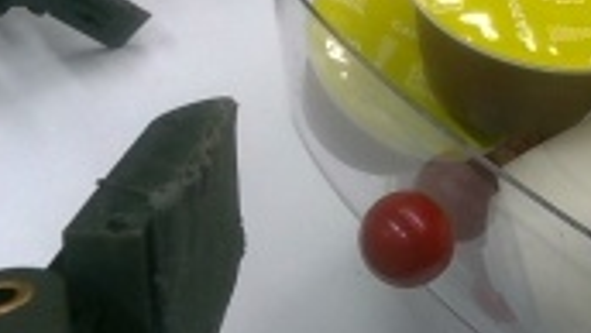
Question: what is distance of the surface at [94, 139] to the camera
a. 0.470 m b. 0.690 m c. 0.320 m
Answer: c

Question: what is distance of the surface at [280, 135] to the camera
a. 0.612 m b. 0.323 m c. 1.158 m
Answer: b

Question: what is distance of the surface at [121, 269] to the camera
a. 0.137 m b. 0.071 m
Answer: b

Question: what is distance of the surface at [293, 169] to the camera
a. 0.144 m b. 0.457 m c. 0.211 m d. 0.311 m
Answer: d

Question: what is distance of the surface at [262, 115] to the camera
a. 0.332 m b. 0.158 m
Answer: a

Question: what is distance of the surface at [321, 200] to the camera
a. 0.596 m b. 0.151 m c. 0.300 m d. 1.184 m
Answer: c

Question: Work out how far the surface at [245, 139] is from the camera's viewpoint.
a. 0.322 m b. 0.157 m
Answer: a

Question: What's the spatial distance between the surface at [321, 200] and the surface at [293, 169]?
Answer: 0.019 m.

